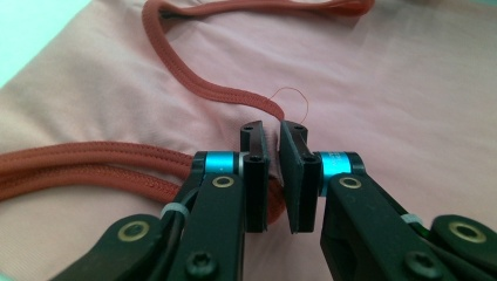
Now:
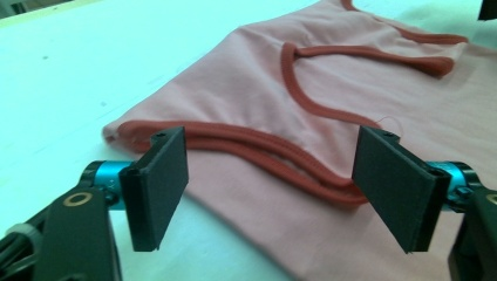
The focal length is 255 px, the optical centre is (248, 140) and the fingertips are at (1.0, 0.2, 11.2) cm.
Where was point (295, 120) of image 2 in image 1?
[177, 111]
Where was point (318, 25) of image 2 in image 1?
out of view
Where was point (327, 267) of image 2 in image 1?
out of view
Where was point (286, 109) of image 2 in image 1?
[160, 100]
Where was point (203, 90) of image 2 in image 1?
[32, 90]
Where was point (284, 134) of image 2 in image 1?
[155, 139]
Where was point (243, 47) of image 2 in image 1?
[97, 19]
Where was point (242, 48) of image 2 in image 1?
[94, 21]
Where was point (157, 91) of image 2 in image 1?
out of view
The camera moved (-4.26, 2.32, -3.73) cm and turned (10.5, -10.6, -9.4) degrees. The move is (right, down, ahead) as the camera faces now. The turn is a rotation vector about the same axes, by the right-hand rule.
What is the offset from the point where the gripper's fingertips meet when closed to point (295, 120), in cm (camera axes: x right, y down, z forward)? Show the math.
Match in image 1: (177, 111)
Lens distortion: small
Without the rotation = (177, 111) rotated by (-10.5, 10.6, 9.4) degrees = (228, 151)
Shift in x = 228 - 295 = -67 px
Pixels from centre = 228 - 248 = -20 px
Depth = (focal length · move right - pixels from centre · move ahead) / shift = (255 · (-4.26) - (-20) · (-3.73)) / (-67) = (-1086.3 - 74.6) / (-67) = -1160.9 / (-67) = 17.3 cm
Right of the camera = (x - centre x) · depth / focal length = (295 - 248) · 17.3 / 255 = 3.2 cm
Down from the camera = (y - centre y) · depth / focal length = (120 - 140) · 17.3 / 255 = -1.4 cm
Offset = (right, down, depth) - fingertips = (3.2, -1.4, 17.3) - (1.0, 0.2, 11.2) = (2.2, -1.6, 6.1) cm
Between the fingers? no
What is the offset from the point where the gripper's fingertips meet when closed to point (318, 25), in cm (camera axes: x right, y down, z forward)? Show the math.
Match in image 1: out of view, so can't triangulate
Depth by eye ≈ 26.0 cm
Right of the camera ≈ 7.1 cm
Down from the camera ≈ -11.9 cm
Offset = (right, down, depth) - fingertips = (7.1, -11.9, 26.0) - (1.0, 0.2, 11.2) = (6.1, -12.1, 14.8) cm
Between the fingers? no
